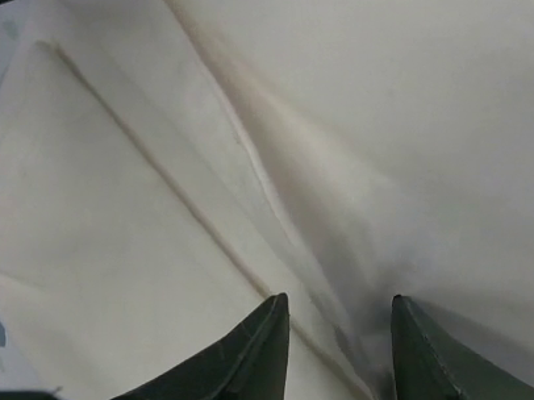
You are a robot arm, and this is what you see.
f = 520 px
### In the left-right direction, how far is the cloth at x=342, y=116 from the fingers, in cm? Number only. Use signs: + is right.
0.1

### From this vantage point, how far off is the cloth at x=342, y=116, in cm? Number only.
15.8

